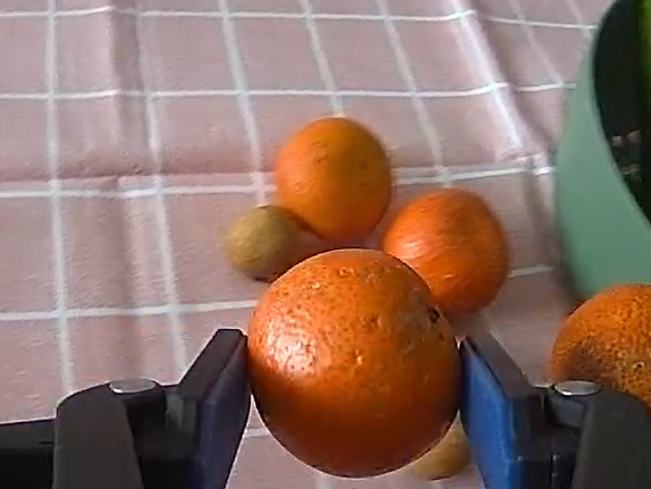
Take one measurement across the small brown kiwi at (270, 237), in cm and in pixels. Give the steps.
Actual size ~ 2.7 cm
Edges: (231, 266), (295, 220)
Apparent size = sqrt((295 - 231)**2 + (266 - 220)**2) = 79 px
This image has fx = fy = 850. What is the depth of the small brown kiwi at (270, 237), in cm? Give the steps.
Depth = focal length * actual size / apparent size = 850 * 2.7 / 79 = 29.1 cm
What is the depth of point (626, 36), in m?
0.324
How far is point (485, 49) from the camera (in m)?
0.389
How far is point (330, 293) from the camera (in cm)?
13.3
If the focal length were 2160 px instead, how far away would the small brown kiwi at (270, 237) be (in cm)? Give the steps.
Depth = focal length * actual size / apparent size = 2160 * 2.7 / 79 = 73.8 cm
